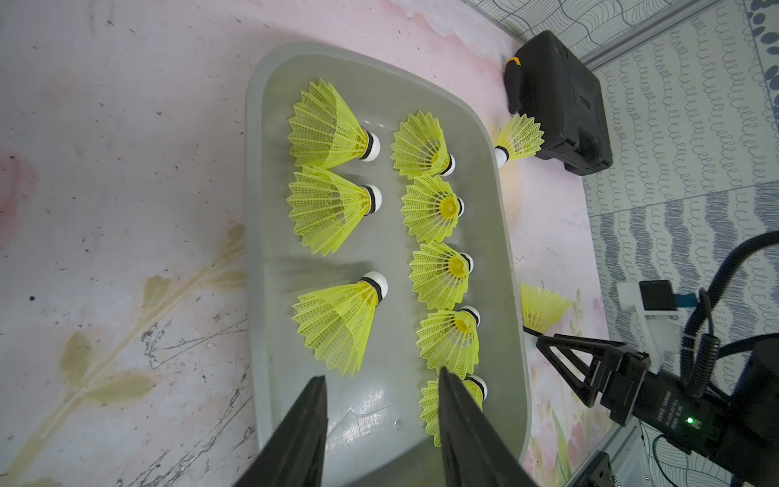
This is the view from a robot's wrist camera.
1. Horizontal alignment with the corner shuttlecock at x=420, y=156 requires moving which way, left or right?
right
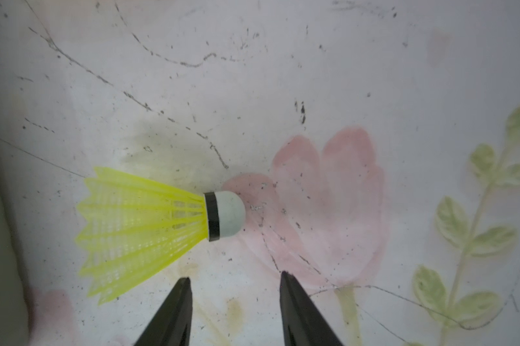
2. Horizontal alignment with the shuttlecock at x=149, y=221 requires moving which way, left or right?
left
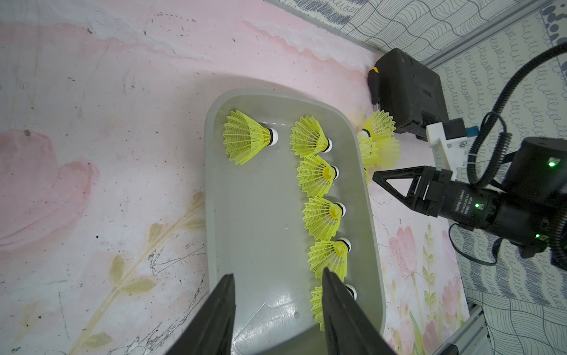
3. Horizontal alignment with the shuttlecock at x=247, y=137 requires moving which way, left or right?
left
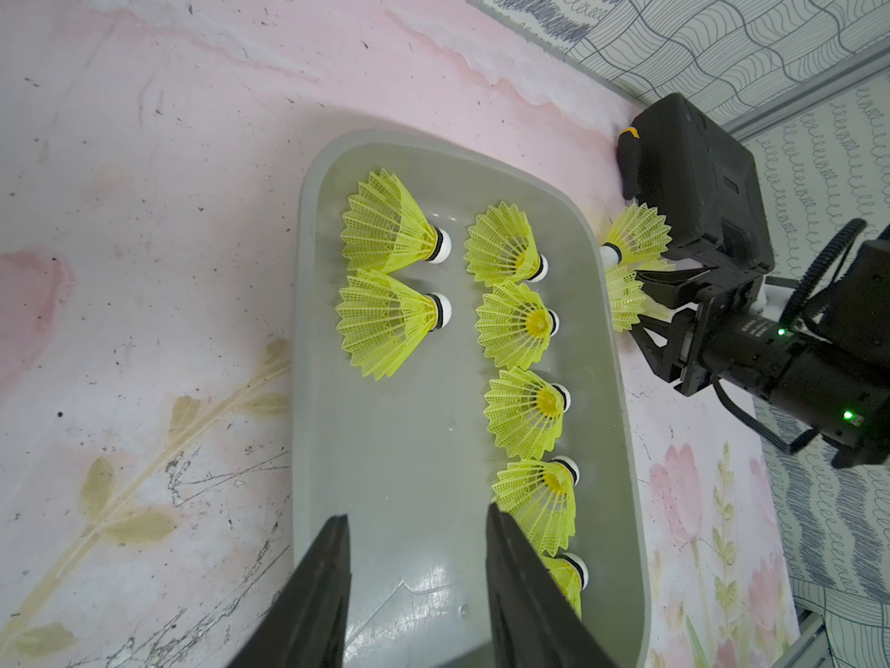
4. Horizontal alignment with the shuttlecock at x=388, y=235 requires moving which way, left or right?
left
